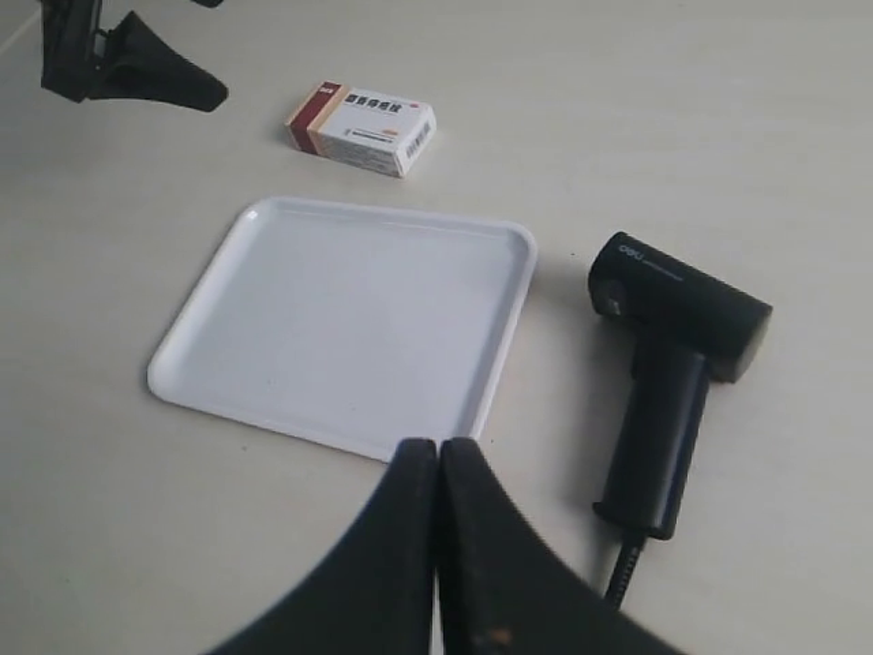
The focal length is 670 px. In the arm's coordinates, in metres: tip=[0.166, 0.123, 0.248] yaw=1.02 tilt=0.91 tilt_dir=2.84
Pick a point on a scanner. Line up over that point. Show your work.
Scanner: at (675, 370)
Spot straight below the gripper: (584, 618)
Offset right in the image ~ 0.064 m
Offset up in the image ~ 0.118 m
Image right, in the arm's axes = (cos(yaw), sin(yaw)) = (cos(1.02), sin(1.02)) = (0.523, 0.852)
Image up, in the arm's axes = (-sin(yaw), cos(yaw)) = (-0.852, 0.523)
Move = offset right * image right + offset up * image up = 0.064 * (0.523, 0.852) + 0.118 * (-0.852, 0.523) = (-0.067, 0.116) m
Target = tip + move = (0.166, 0.123) + (-0.067, 0.116) = (0.099, 0.239) m
Distance to move = sqrt((-0.067)**2 + 0.116**2) = 0.134 m
Lined up before the move (within 0.02 m)? 0.134 >= 0.02, so no
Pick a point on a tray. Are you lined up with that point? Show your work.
Tray: at (343, 321)
Spot straight below the gripper: (584, 618)
Offset right in the image ~ -0.153 m
Offset up in the image ~ 0.199 m
Image right, in the arm's axes = (cos(yaw), sin(yaw)) = (cos(1.02), sin(1.02)) = (0.523, 0.852)
Image up, in the arm's axes = (-sin(yaw), cos(yaw)) = (-0.852, 0.523)
Move = offset right * image right + offset up * image up = -0.153 * (0.523, 0.852) + 0.199 * (-0.852, 0.523) = (-0.250, -0.026) m
Target = tip + move = (0.166, 0.123) + (-0.250, -0.026) = (-0.084, 0.097) m
Distance to move = sqrt((-0.250)**2 + (-0.026)**2) = 0.251 m
Lined up (within 0.02 m)? 0.251 >= 0.02, so no
